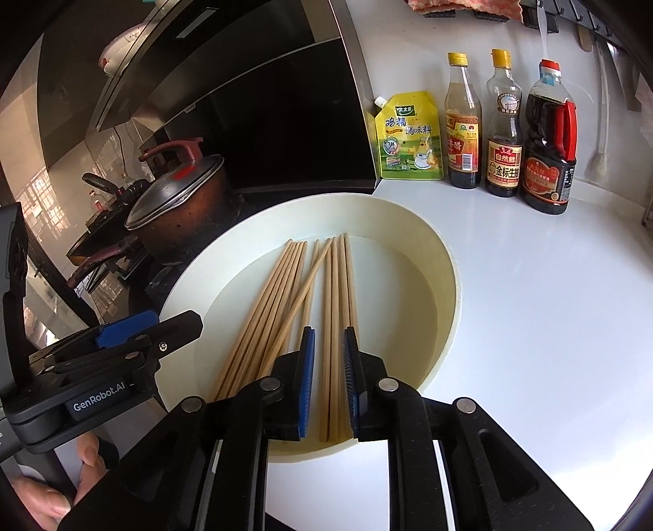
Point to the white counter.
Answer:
(551, 327)

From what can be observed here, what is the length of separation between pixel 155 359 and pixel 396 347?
0.588 ft

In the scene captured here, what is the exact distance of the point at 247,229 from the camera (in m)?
0.32

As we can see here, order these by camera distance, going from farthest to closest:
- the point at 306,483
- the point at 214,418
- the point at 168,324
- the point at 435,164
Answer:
the point at 435,164 > the point at 306,483 > the point at 168,324 > the point at 214,418

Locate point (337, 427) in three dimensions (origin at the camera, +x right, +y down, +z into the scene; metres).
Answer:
(0.007, 0.112, 0.165)

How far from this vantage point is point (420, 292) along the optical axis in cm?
23.4

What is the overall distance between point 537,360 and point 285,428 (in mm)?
240

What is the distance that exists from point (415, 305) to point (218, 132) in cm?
59.8

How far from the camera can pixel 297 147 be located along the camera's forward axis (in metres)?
0.47

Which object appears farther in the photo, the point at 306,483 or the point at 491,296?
the point at 491,296

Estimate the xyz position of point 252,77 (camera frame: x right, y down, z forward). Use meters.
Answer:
(-0.151, -0.405, 0.370)

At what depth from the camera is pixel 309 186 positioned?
525 millimetres

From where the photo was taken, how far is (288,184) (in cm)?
55.0

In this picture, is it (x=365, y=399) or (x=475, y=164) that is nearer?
(x=365, y=399)

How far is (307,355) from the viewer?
9.6 centimetres

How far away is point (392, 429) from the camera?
6.1cm

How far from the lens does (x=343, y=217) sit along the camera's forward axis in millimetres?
308

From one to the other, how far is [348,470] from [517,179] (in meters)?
0.47
